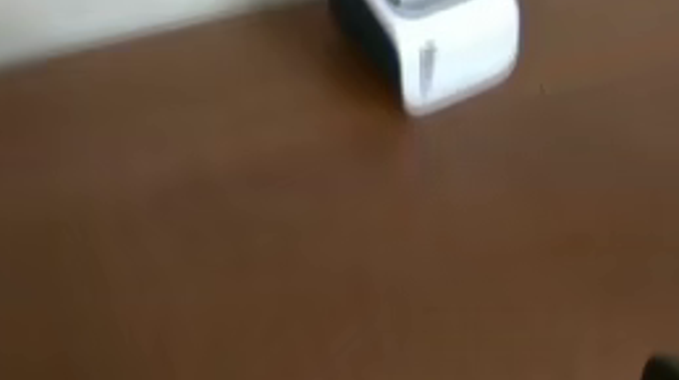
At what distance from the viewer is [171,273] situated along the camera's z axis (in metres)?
0.483

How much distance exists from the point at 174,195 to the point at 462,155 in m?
0.180

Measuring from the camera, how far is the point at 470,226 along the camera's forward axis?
19.97 inches

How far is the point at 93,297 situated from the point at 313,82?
0.704 ft

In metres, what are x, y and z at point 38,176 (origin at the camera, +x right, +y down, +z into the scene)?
(-0.194, -0.008, 0.529)

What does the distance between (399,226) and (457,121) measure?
0.314 ft

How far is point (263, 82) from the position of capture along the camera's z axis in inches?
23.14

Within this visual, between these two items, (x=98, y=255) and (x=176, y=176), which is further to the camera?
(x=176, y=176)

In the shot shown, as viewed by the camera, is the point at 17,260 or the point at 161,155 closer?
the point at 17,260

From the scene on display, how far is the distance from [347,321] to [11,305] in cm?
18.7

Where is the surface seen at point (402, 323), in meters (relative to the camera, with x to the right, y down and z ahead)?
(0.031, 0.069, 0.465)

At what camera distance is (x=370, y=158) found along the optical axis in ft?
1.778

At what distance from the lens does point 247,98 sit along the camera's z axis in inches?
22.66

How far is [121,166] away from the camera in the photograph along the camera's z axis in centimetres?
53.5

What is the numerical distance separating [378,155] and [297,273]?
0.335ft

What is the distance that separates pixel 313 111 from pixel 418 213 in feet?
0.347

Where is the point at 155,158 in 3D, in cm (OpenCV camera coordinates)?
(-11.9, -2.0, 54.0)

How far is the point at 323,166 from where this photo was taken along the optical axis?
537mm

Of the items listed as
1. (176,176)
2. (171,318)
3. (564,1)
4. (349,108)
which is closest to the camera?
(171,318)

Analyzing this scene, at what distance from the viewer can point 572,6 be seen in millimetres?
641

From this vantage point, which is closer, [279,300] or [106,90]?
[279,300]

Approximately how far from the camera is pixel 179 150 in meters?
0.544

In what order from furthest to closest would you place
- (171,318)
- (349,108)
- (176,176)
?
(349,108) > (176,176) > (171,318)
